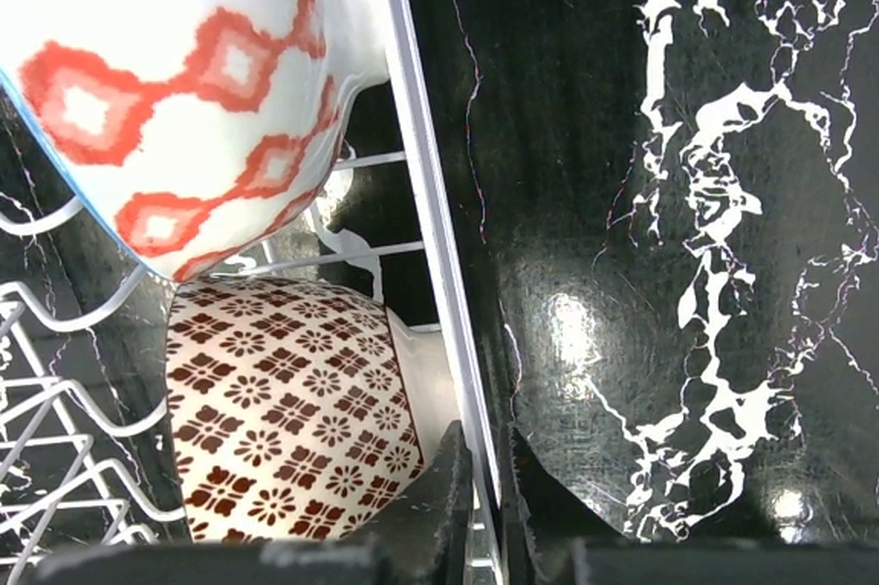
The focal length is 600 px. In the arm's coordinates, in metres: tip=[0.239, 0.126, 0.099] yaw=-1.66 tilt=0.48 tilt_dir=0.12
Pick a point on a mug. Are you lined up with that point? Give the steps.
Mug: pixel (188, 106)
Spot straight below the gripper: (516, 314)
Offset right in the picture ≈ -0.045 m
Offset up in the picture ≈ 0.076 m
Picture right, in the arm's axes = (cos(yaw), sin(yaw)) = (cos(-1.66), sin(-1.66)) = (-0.089, -0.996)
Picture up, in the arm's axes = (-sin(yaw), cos(yaw)) = (0.996, -0.089)
Move = offset right * picture right + offset up * picture up = -0.045 * (-0.089, -0.996) + 0.076 * (0.996, -0.089) = (0.080, 0.038) m
New position = tip + move = (0.239, 0.126) + (0.080, 0.038) = (0.319, 0.164) m
Distance to move = sqrt(0.080^2 + 0.038^2) = 0.089 m
Lined up (within 0.02 m)? 0.089 >= 0.02, so no
